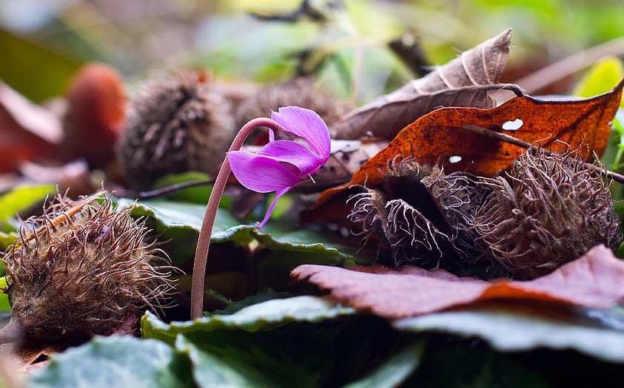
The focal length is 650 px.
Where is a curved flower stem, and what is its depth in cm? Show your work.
Position in the image: (213, 213)
Opposite edges: (191, 318), (253, 119)
Size in pixels = √((253 − 191)² + (318 − 119)²) = 208 px
Real size ≈ 2.7 cm
Depth = focal length × real size / size in pixels = 650 × 2.7 / 208 = 8.4 cm
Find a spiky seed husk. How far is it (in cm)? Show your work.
Position in the image: (420, 214)
Opposite edges: (355, 195), (482, 248)
Size in pixels = √((482 − 355)² + (248 − 195)²) = 138 px
Real size ≈ 1.9 cm
Depth = focal length × real size / size in pixels = 650 × 1.9 / 138 = 8.9 cm
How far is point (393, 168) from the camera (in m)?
0.09
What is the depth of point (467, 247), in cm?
8.8
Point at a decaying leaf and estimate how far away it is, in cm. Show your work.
Position in the image: (433, 92)
Opposite edges: (335, 137), (508, 53)
Size in pixels = √((508 − 335)² + (137 − 53)²) = 192 px
Real size ≈ 3.0 cm
Depth = focal length × real size / size in pixels = 650 × 3.0 / 192 = 10.2 cm
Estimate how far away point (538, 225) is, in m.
0.08
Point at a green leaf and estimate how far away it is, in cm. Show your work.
Position in the image: (243, 231)
Opposite edges: (118, 202), (369, 258)
Size in pixels = √((369 − 118)² + (258 − 202)²) = 257 px
Real size ≈ 3.9 cm
Depth = focal length × real size / size in pixels = 650 × 3.9 / 257 = 9.9 cm
